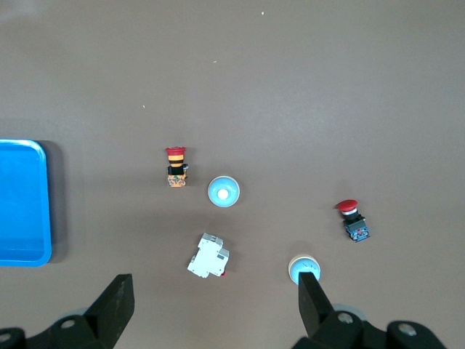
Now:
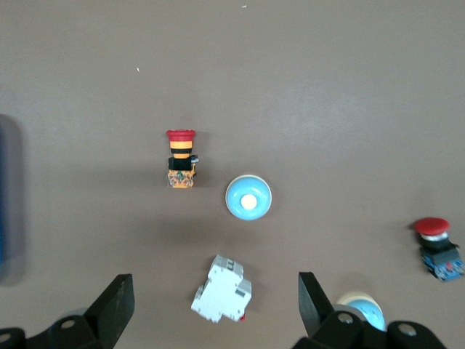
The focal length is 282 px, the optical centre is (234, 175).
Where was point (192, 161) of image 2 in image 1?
[184, 168]
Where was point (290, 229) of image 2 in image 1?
[253, 212]
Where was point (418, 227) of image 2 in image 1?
[340, 206]
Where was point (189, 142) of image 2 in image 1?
[181, 155]
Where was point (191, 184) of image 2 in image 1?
[184, 184]
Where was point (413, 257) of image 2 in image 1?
[338, 228]
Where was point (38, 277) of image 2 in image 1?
[77, 255]
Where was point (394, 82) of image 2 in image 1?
[318, 109]
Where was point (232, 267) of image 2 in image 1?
[214, 240]
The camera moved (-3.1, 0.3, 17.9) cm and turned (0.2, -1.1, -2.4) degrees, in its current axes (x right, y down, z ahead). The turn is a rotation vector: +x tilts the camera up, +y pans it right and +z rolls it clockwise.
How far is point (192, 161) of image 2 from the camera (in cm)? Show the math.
In image 1: (184, 168)
Lens distortion: small
With the camera's turn undone = (184, 168) rotated by (-0.2, 1.1, 2.4) degrees = (190, 167)
Shift in y = 167 - 161 = 6 px, too small to triangulate
Depth by eye ≈ 37.3 cm
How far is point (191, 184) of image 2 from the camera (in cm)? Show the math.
In image 1: (184, 184)
Lens distortion: small
With the camera's turn undone = (184, 184) rotated by (-0.2, 1.1, 2.4) degrees = (189, 183)
Shift in x = 189 - 191 = -2 px, too small to triangulate
Depth by eye ≈ 38.2 cm
